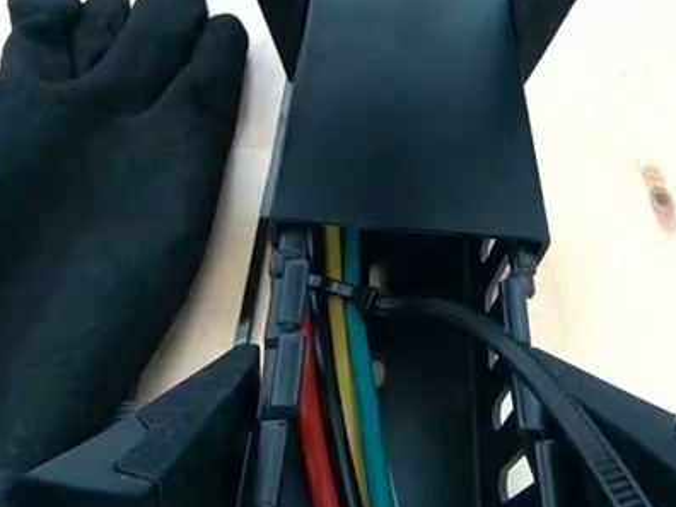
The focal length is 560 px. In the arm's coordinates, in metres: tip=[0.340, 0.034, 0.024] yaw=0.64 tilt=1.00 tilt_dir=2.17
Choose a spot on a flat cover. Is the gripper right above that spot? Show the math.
Flat cover: at (405, 104)
Where the gripper would land: (386, 408)
Offset right in the picture ≈ 0.000 m
Offset up in the picture ≈ 0.047 m
Picture right, in the arm's axes = (cos(yaw), sin(yaw)) = (cos(0.64), sin(0.64)) = (0.802, 0.597)
Picture up, in the arm's axes = (-sin(yaw), cos(yaw)) = (-0.597, 0.802)
Move = offset right * picture right + offset up * picture up = 0.000 * (0.802, 0.597) + 0.047 * (-0.597, 0.802) = (-0.028, 0.038) m
Target = tip + move = (0.340, 0.034) + (-0.028, 0.038) = (0.312, 0.072) m
Distance to move = sqrt((-0.028)^2 + 0.038^2) = 0.047 m
Lined up (within 0.02 m)? 0.047 >= 0.02, so no
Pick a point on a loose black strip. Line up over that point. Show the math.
Loose black strip: at (569, 410)
Where the gripper would land: (386, 408)
Offset right in the picture ≈ 0.022 m
Offset up in the picture ≈ -0.017 m
Picture right, in the arm's axes = (cos(yaw), sin(yaw)) = (cos(0.64), sin(0.64)) = (0.802, 0.597)
Picture up, in the arm's axes = (-sin(yaw), cos(yaw)) = (-0.597, 0.802)
Move = offset right * picture right + offset up * picture up = 0.022 * (0.802, 0.597) + (-0.017) * (-0.597, 0.802) = (0.028, -0.001) m
Target = tip + move = (0.340, 0.034) + (0.028, -0.001) = (0.368, 0.033) m
Distance to move = sqrt(0.028^2 + (-0.001)^2) = 0.028 m
Already lined up (within 0.02 m)? 0.028 >= 0.02, so no
